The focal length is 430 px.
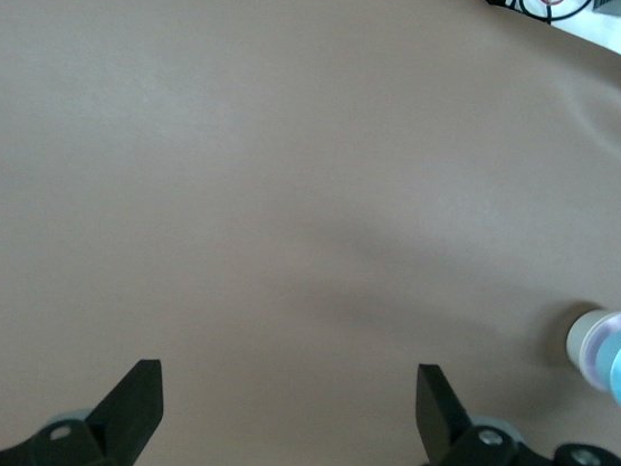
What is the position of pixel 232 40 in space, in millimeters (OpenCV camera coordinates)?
(-99, -245, 547)

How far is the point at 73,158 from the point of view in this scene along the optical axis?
1.794 feet

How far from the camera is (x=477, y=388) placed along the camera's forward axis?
652 mm

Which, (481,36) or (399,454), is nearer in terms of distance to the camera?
(481,36)

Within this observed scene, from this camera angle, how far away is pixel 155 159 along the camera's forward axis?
0.558m

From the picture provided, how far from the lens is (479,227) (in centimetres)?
61.7

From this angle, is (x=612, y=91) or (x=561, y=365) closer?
(x=612, y=91)

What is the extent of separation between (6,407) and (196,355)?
25.6 cm

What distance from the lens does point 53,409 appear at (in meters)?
0.588

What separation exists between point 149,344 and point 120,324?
47 mm

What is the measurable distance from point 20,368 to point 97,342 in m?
0.104

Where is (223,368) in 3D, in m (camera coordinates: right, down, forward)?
(-0.120, 0.188, 0.605)

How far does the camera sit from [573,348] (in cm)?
63.3

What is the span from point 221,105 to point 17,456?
50.2 centimetres

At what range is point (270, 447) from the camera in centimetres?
62.7

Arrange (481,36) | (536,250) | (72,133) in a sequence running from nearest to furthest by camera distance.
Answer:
(72,133), (481,36), (536,250)

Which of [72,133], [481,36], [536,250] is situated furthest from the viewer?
[536,250]

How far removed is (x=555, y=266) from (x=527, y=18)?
357 mm

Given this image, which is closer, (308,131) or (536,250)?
(308,131)

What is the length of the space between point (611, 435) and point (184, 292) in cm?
70.7

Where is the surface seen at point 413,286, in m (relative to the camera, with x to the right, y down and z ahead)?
(0.148, 0.077, 0.619)

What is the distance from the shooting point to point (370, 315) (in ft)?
2.026

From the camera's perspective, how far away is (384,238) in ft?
1.983
